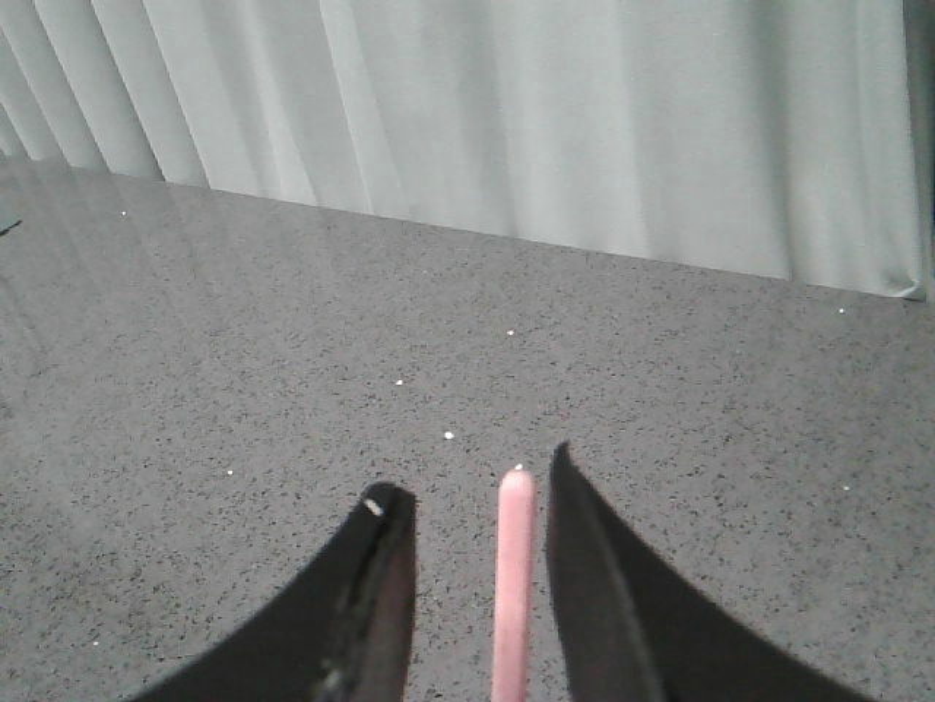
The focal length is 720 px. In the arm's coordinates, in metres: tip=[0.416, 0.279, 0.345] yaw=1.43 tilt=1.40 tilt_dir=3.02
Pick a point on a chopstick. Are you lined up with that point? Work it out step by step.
Chopstick: at (514, 572)
Going straight down, the gripper lands at: (520, 688)
Error right in the picture ~ 0.002 m
Error up in the picture ~ 0.011 m
Picture right, in the arm's axes = (cos(yaw), sin(yaw)) = (cos(1.43), sin(1.43)) = (0.140, 0.990)
Picture up, in the arm's axes = (-sin(yaw), cos(yaw)) = (-0.990, 0.140)
Move = error right * picture right + error up * picture up = 0.002 * (0.140, 0.990) + 0.011 * (-0.990, 0.140) = (-0.011, 0.004) m
Goal = tip + move = (0.416, 0.279) + (-0.011, 0.004) = (0.405, 0.283) m
Length of the move = sqrt((-0.011)**2 + 0.004**2) = 0.012 m
Lined up (within 0.02 m)? 0.012 < 0.02, so yes
